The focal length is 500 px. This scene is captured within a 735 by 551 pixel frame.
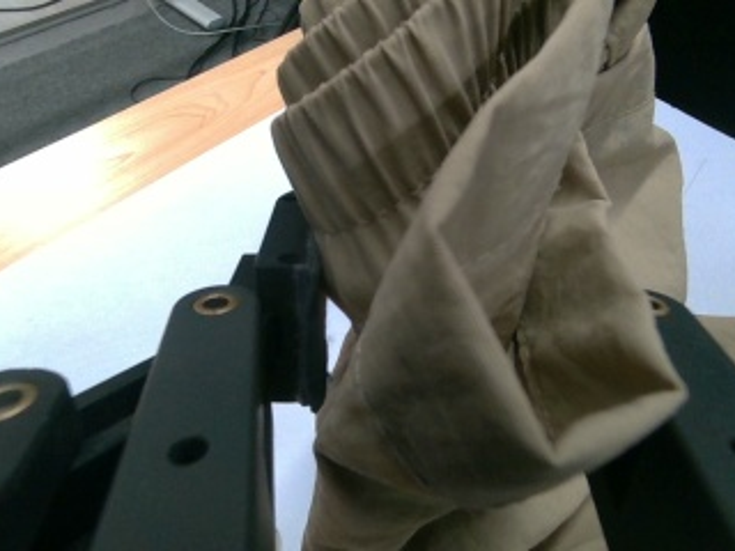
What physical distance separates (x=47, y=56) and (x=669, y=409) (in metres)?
1.830

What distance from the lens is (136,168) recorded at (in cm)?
37.3

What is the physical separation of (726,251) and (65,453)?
0.471 metres

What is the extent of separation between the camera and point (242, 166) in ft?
1.198

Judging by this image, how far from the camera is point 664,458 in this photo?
0.060 metres

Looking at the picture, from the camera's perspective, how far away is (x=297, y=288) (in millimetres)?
88

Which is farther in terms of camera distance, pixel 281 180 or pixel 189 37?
pixel 189 37

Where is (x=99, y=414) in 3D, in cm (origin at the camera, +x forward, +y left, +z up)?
(7.3, 3.9, -2.0)

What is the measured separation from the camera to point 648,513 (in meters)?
0.065

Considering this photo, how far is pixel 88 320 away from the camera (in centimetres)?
28.0

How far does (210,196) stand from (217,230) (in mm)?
31

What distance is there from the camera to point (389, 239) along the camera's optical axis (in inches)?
3.49

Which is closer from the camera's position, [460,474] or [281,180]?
[460,474]

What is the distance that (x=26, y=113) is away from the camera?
1308 mm

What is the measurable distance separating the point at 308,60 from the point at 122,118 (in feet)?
1.228

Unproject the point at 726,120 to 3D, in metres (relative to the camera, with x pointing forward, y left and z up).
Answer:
(0.560, -0.409, 0.176)

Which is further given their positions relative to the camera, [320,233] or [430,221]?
[320,233]
